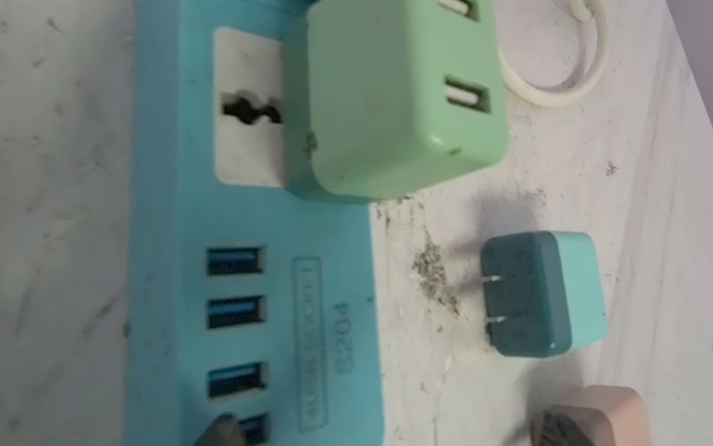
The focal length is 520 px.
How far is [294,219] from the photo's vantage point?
4.85 inches

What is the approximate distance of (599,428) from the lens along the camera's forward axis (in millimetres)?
197

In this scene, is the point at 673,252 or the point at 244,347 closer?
the point at 244,347

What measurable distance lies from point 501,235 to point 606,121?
0.465 ft

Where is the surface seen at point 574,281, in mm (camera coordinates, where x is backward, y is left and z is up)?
(-196, -82, -20)

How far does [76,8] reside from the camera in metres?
0.129

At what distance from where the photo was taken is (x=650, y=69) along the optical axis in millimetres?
345

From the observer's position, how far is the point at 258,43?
0.122 meters

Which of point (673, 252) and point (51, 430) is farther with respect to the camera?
point (673, 252)

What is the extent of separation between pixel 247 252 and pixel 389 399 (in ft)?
0.259

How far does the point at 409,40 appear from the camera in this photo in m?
0.090

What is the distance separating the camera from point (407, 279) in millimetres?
183

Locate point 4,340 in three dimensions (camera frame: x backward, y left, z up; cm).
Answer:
(-11.6, 7.0, -2.1)

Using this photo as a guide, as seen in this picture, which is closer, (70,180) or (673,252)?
(70,180)

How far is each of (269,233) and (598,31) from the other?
250 millimetres

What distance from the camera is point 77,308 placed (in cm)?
12.4

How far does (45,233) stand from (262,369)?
0.055m
